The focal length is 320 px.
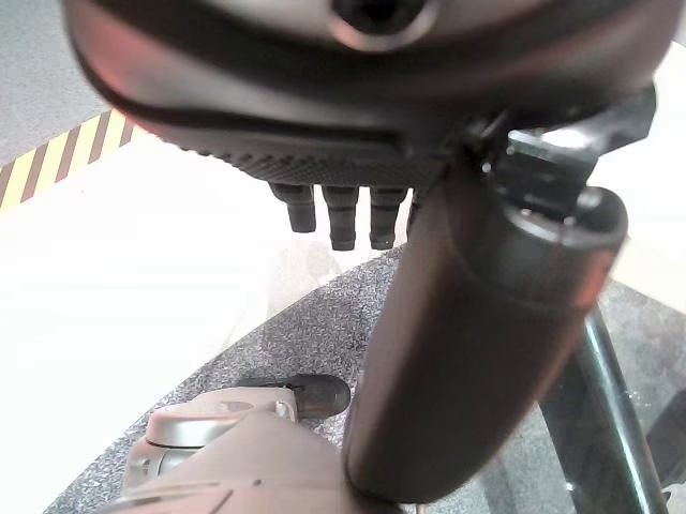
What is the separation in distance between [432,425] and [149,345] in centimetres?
57.0

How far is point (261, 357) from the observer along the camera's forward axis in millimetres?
551

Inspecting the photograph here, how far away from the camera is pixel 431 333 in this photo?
0.076m

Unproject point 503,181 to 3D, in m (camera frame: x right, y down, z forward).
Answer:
(0.027, -0.016, 0.060)

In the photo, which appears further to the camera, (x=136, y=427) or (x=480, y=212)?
(x=136, y=427)

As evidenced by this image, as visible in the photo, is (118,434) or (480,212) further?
(118,434)

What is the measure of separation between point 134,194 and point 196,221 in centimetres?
11.4

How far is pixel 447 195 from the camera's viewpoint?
0.231 ft

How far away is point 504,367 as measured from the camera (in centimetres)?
7.4

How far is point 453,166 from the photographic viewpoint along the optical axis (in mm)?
68

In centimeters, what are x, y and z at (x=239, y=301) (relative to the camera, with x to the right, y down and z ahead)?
(-21.0, 5.6, 57.0)

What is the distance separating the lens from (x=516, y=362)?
2.89 inches

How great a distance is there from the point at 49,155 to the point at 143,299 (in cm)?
30.9

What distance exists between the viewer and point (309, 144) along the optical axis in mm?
65

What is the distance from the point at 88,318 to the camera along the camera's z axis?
1.686 ft

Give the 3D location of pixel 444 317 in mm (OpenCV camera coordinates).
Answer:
(19, 11, 73)

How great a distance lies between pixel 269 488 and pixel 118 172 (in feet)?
2.145

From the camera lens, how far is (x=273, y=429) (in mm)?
195

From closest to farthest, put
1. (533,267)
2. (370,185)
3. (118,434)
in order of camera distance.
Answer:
1. (533,267)
2. (370,185)
3. (118,434)

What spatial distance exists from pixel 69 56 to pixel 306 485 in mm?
878

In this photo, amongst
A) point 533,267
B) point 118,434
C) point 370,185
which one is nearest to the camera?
point 533,267

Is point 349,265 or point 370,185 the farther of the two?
point 349,265

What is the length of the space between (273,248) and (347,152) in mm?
562
